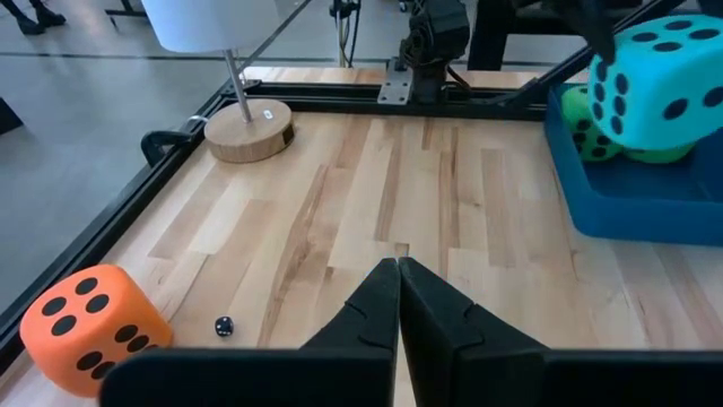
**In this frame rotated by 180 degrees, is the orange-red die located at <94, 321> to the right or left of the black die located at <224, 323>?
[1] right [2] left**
1

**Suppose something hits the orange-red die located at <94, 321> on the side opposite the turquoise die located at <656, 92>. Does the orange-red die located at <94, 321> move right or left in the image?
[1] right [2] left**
1

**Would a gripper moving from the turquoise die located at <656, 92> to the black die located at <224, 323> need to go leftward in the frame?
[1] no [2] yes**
2

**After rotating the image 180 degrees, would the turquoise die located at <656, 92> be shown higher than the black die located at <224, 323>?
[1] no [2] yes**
1

